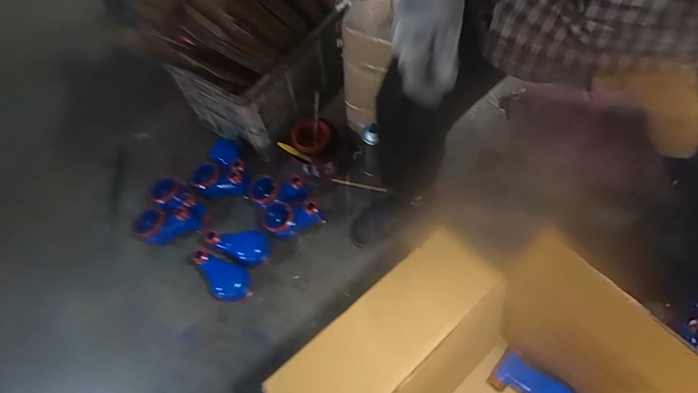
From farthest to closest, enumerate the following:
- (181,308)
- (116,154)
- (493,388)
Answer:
(116,154)
(181,308)
(493,388)

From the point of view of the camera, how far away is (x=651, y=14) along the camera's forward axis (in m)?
0.349

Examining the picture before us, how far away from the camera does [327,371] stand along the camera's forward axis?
1.729 ft

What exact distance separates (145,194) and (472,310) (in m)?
0.942

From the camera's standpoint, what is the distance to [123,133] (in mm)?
1006

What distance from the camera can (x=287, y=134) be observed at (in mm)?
1020

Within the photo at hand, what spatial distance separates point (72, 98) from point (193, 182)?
0.429 meters

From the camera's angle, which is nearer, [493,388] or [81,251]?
[493,388]

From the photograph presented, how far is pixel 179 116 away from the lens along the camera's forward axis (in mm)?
1156

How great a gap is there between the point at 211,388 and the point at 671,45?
35.72 inches

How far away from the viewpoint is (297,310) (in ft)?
2.713

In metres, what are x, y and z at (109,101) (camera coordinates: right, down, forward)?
(-0.710, -0.282, 1.047)

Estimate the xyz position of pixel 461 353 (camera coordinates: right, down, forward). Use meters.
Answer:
(0.202, 0.280, 0.633)

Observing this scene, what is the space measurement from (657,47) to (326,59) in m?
0.796

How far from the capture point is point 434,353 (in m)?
0.540

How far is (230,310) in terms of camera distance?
828mm

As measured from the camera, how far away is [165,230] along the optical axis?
2.870 feet

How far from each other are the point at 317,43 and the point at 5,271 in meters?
0.911

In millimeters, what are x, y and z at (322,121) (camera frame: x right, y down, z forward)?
(-75, -212, 997)

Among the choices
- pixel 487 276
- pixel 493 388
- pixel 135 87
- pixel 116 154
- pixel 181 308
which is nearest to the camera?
pixel 487 276

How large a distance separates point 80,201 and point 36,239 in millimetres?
118

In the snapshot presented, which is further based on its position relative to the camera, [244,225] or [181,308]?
[244,225]
